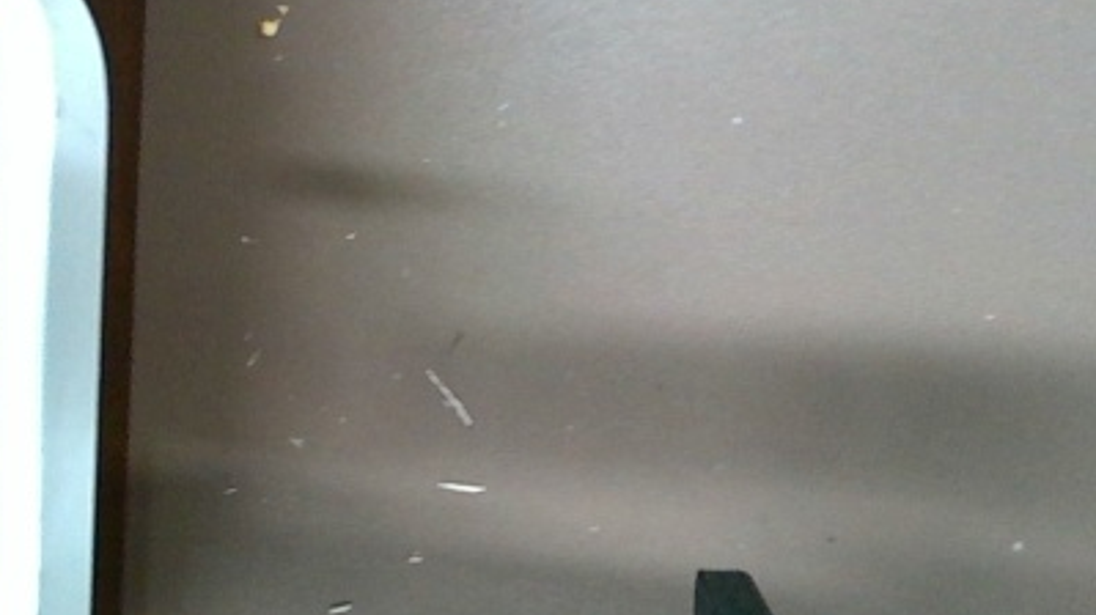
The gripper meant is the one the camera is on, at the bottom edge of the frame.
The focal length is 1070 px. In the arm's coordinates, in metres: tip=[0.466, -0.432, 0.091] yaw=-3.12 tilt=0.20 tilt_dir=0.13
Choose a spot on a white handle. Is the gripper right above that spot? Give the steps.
White handle: at (31, 17)
Where the gripper would land: (495, 397)
Offset right in the picture ~ -0.026 m
Offset up in the picture ~ 0.088 m
Picture right, in the arm's axes = (cos(yaw), sin(yaw)) = (cos(-3.12), sin(-3.12)) = (-1.000, -0.022)
Picture up, in the arm's axes = (-sin(yaw), cos(yaw)) = (0.022, -1.000)
Move = offset right * picture right + offset up * picture up = -0.026 * (-1.000, -0.022) + 0.088 * (0.022, -1.000) = (0.028, -0.087) m
Goal = tip + move = (0.466, -0.432) + (0.028, -0.087) = (0.494, -0.519) m
Distance to move = sqrt(0.028**2 + (-0.087)**2) = 0.091 m
Lined up (within 0.02 m)? 0.091 >= 0.02, so no
